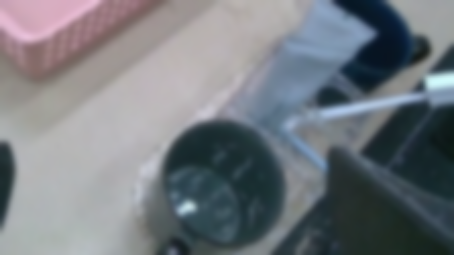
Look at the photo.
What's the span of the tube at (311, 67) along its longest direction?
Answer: It measures roughly 0.104 m.
